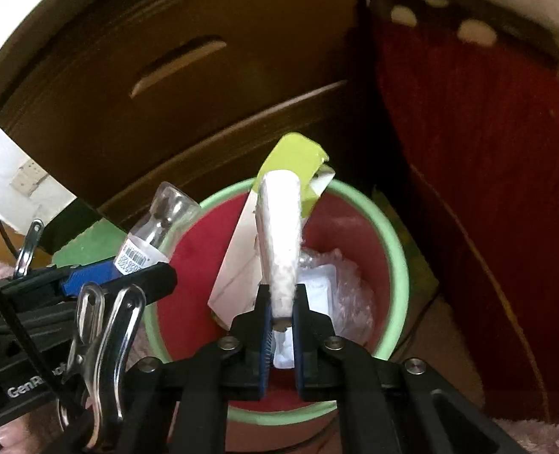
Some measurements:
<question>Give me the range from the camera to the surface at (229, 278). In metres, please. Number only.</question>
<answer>0.280</answer>
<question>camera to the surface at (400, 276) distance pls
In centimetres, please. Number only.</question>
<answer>19.9</answer>
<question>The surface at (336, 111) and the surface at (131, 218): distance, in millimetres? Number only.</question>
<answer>301</answer>
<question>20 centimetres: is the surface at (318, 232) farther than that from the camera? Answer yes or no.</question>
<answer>yes</answer>
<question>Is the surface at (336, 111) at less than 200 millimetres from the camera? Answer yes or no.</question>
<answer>no</answer>
